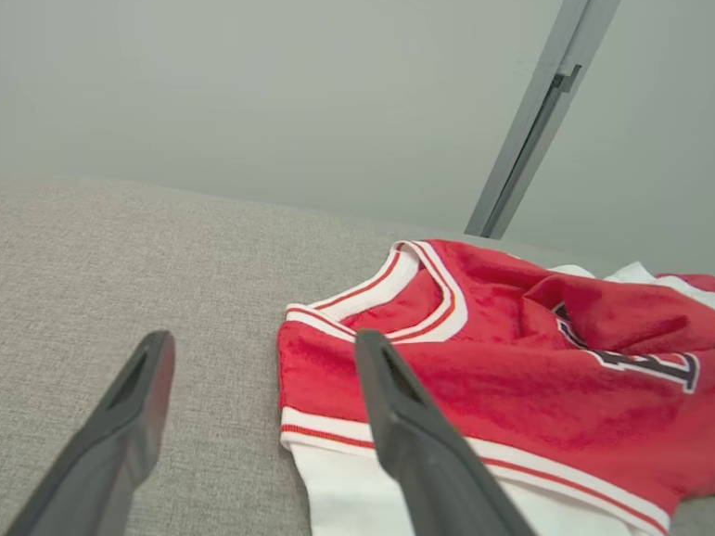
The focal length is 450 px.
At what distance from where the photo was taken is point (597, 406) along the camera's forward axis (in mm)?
225

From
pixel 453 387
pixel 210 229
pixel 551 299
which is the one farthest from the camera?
pixel 210 229

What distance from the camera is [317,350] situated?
220 millimetres

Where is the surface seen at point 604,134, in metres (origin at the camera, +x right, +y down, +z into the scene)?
(0.345, -0.188, 0.728)

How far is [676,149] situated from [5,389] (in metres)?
0.864

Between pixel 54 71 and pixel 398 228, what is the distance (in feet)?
1.763

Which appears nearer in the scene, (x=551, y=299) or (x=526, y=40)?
(x=551, y=299)

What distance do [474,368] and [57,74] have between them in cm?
67.8

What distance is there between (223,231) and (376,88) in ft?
1.312

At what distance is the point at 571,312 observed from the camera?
11.50 inches

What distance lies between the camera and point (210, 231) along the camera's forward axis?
33.4 cm

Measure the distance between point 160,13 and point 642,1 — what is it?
1.976ft

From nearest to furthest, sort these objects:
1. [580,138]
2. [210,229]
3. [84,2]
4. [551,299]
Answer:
[551,299] < [210,229] < [84,2] < [580,138]

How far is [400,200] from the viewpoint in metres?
0.741

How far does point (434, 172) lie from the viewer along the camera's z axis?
72.4cm

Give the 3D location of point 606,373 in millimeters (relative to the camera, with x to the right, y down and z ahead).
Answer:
(111, 48, 221)

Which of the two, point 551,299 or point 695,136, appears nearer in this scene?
point 551,299

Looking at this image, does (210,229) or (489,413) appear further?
(210,229)

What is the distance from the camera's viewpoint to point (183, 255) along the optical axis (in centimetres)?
29.4

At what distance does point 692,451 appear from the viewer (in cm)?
22.5

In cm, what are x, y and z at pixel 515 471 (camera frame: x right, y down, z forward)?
(6.3, 8.3, 19.0)

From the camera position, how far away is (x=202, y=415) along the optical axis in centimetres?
18.6

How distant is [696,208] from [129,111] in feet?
2.854
